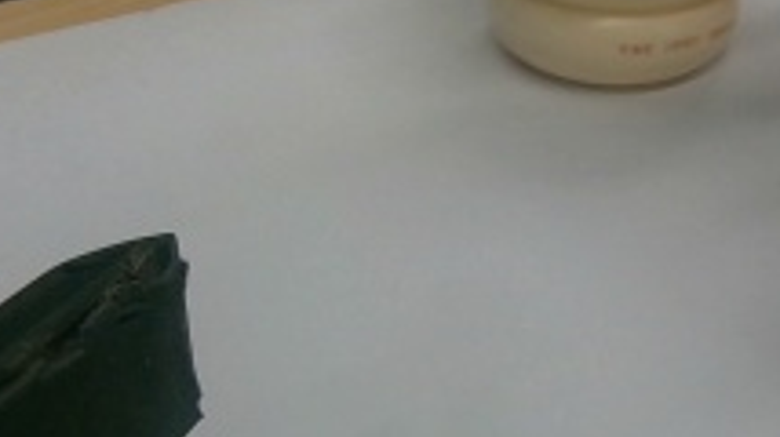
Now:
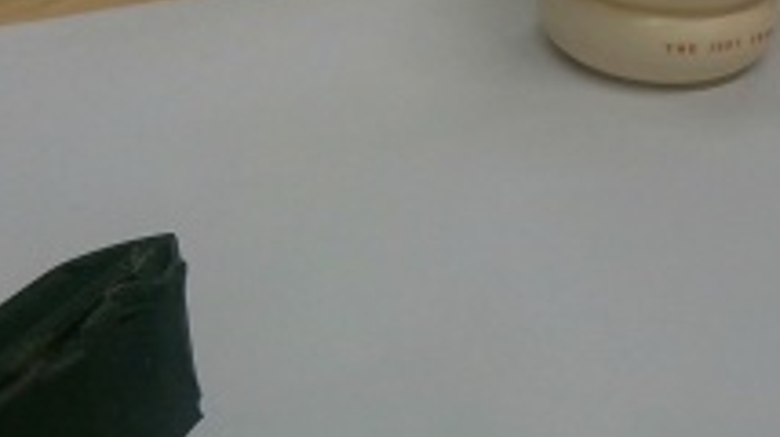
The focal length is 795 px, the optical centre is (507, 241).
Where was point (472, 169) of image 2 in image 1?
[423, 190]
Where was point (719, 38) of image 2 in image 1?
[676, 36]
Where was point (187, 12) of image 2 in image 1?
[125, 33]
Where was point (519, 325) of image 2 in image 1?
[474, 362]
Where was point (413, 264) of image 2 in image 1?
[362, 299]
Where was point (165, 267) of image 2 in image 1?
on the gripper
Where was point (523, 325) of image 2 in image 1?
[477, 362]
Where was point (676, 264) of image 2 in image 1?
[637, 283]
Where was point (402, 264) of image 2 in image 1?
[351, 300]
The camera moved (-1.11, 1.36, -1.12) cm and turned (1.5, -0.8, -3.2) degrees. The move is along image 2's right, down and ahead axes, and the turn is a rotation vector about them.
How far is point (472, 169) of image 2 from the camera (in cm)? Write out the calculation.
Match in image 1: (423, 190)
Lens distortion: small
Corrected for the turn = (423, 190) rotated by (-1.5, 0.8, 3.2) degrees = (437, 207)
Shift in y = 207 − 169 = 38 px
Pixels from centre = 207 − 241 = -34 px
Depth = (focal length × move down − pixels from centre × move ahead) ÷ shift = (795 × 1.36 − (-34) × (-1.12)) ÷ 38 = (1081.2 − 38.08) ÷ 38 = 1043.12 ÷ 38 = 27.5 cm
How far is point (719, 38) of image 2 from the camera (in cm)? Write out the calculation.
Match in image 1: (676, 36)
Lens distortion: small
Corrected for the turn = (676, 36) rotated by (-1.5, 0.8, 3.2) degrees = (697, 67)
Shift in y = 67 − 38 = 29 px
Pixels from centre = 67 − 241 = -174 px
Depth = (focal length × move down − pixels from centre × move ahead) ÷ shift = (795 × 1.36 − (-174) × (-1.12)) ÷ 29 = (1081.2 − 194.88) ÷ 29 = 886.32 ÷ 29 = 30.6 cm
